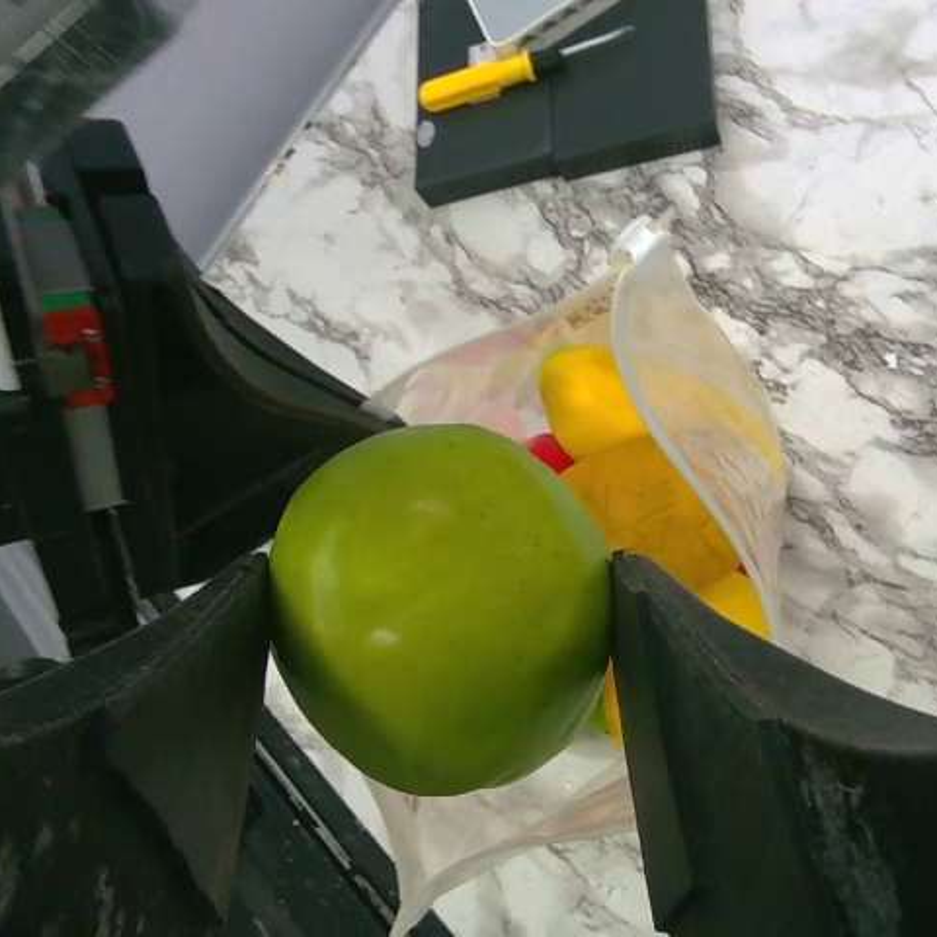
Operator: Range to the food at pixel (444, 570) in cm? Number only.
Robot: 12.5
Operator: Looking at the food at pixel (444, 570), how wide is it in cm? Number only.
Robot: 5.8
